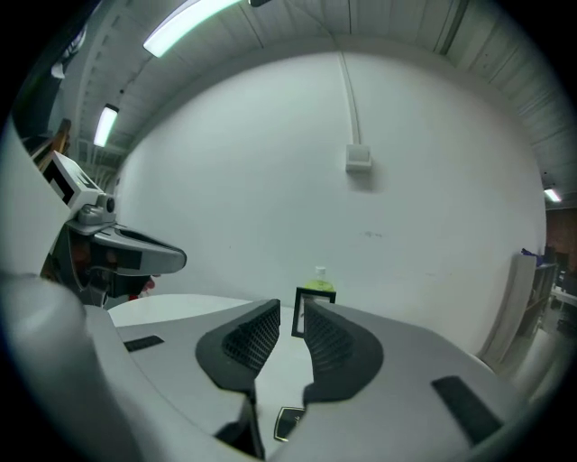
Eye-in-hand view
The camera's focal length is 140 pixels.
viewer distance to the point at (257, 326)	7.3 cm
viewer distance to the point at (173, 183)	74.2 cm
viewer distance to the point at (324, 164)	49.0 cm
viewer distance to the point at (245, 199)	58.0 cm
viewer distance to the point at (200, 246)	65.8 cm
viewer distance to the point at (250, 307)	9.1 cm
